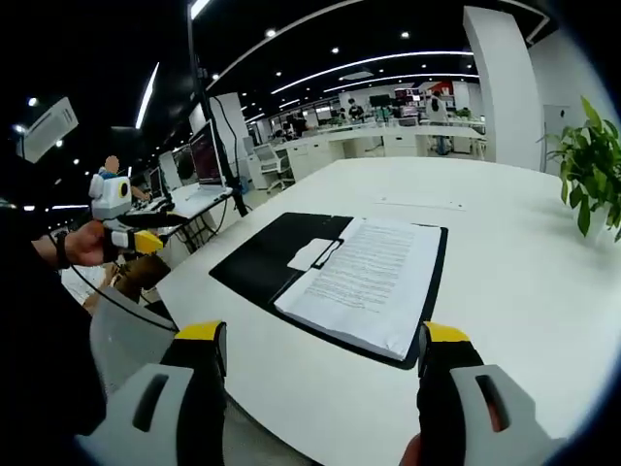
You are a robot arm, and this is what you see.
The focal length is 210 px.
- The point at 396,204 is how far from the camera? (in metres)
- Maybe 0.541 m.
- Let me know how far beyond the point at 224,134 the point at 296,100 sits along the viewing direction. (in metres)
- Something like 1.159 m.
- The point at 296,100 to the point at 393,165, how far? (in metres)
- Just about 5.644 m.
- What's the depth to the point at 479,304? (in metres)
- Looks like 0.220 m.
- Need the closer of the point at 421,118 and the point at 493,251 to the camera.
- the point at 493,251
